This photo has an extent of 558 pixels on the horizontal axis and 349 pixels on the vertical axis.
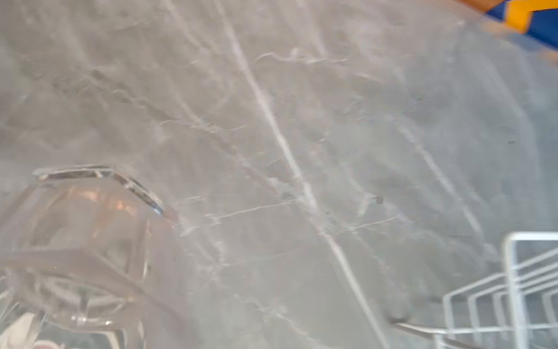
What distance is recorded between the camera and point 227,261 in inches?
10.46

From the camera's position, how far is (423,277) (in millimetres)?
336

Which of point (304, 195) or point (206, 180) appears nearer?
point (206, 180)

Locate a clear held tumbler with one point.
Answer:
[33, 313]

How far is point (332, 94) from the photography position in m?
0.33

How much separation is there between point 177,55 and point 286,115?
0.09 m

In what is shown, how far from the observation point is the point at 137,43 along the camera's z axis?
0.872 feet

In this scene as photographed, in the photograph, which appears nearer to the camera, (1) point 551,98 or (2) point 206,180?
(2) point 206,180

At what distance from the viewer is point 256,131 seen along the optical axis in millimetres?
295

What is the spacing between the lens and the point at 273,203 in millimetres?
290

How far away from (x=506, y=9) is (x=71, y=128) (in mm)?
449

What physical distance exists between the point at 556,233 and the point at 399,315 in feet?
0.62

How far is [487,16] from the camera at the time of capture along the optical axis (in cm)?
47.1

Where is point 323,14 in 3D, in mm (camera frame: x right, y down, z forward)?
(33, -126, 345)

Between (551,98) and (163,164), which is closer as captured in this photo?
(163,164)

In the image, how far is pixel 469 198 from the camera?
0.37 metres

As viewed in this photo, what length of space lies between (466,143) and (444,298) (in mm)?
129

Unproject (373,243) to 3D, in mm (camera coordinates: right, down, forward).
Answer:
(67, 49, 321)
